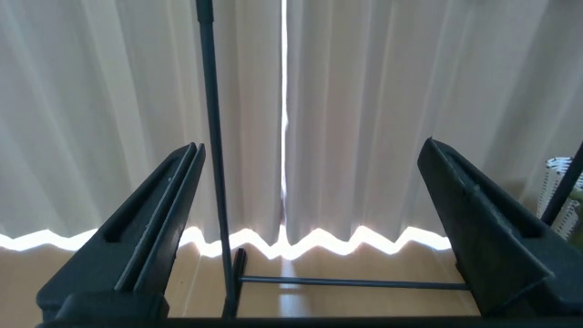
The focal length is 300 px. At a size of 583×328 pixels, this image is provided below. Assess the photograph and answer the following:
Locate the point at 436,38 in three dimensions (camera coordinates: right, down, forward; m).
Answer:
(0.354, -0.293, 0.693)

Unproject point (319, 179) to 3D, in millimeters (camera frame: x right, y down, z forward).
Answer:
(102, 52, 930)

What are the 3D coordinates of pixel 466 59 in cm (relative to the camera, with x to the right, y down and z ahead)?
(46.0, -26.4, 74.9)

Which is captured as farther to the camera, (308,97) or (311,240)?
(311,240)

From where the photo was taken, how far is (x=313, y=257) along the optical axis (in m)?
1.004

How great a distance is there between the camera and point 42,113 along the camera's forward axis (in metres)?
0.831

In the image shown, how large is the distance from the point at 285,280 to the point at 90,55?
0.829 m

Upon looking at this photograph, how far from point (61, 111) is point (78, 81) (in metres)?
0.111

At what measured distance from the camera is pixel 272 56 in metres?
0.718

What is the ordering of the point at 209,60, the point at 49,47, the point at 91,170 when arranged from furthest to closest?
1. the point at 91,170
2. the point at 49,47
3. the point at 209,60

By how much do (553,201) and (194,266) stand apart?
97.8 cm

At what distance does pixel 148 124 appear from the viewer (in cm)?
83.2

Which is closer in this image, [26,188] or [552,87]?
[552,87]

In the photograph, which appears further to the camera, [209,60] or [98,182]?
[98,182]

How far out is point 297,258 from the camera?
1005mm

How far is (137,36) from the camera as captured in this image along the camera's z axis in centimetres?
70.8

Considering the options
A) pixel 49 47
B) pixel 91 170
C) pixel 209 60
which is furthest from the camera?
pixel 91 170

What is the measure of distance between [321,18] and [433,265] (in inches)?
32.84

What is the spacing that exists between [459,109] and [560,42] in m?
0.257

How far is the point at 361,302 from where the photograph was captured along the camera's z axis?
0.863 metres

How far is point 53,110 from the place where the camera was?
82.6 cm

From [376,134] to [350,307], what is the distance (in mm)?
504

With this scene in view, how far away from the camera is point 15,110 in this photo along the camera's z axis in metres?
0.825
